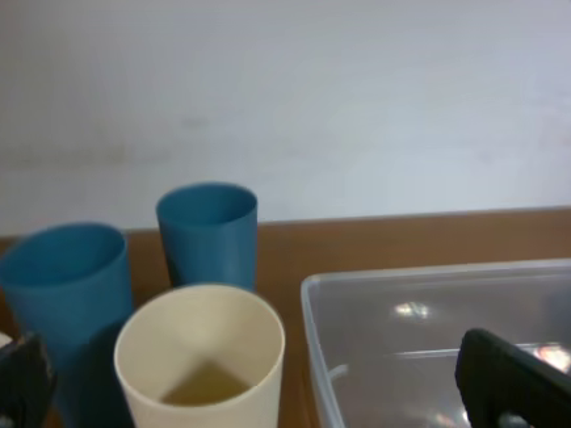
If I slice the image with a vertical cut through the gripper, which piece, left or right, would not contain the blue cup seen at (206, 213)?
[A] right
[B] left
A
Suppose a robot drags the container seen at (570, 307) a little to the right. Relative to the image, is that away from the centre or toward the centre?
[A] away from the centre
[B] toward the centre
A
